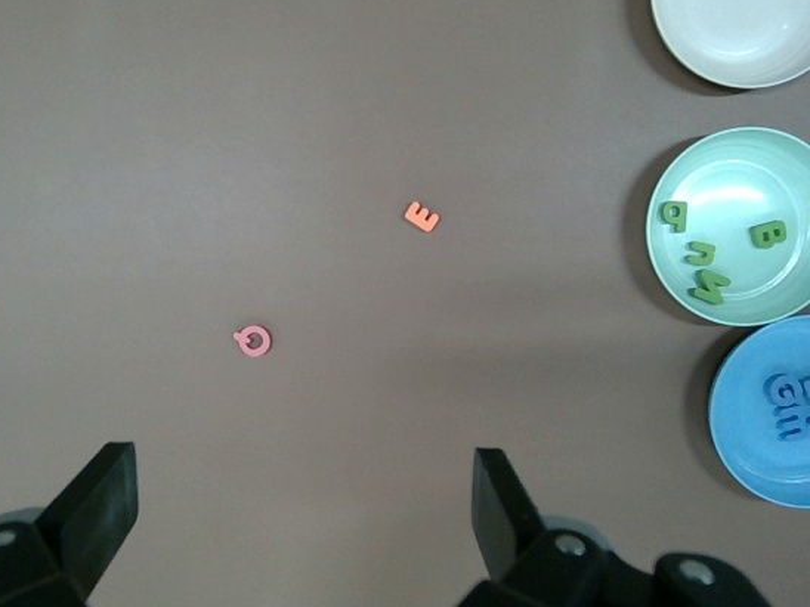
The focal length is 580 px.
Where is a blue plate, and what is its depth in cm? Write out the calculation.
Position in the image: (759, 414)
Edge pixels: (759, 330), (759, 495)
Span in pixels = 495 - 330 = 165 px
Physical span ~ 17.0 cm
Depth = focal length * physical span / span in pixels = 580 * 17.0 / 165 = 59.8 cm
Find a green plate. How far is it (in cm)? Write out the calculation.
Position in the image: (726, 219)
Edge pixels: (727, 130), (727, 324)
Span in pixels = 324 - 130 = 194 px
Physical span ~ 19.3 cm
Depth = focal length * physical span / span in pixels = 580 * 19.3 / 194 = 57.7 cm
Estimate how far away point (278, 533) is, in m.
0.61
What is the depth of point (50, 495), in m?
0.62
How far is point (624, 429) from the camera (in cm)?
60.0
